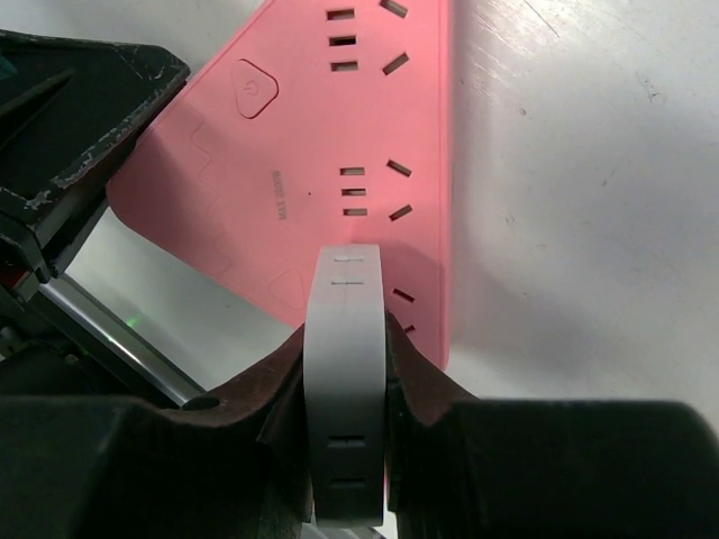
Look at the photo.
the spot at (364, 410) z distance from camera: 92 mm
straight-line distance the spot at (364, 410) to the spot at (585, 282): 100 mm
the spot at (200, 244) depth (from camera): 150 mm
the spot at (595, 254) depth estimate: 148 mm
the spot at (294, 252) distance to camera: 146 mm
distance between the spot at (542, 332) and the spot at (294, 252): 96 mm
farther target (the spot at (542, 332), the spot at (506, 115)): The spot at (542, 332)
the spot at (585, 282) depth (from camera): 152 mm
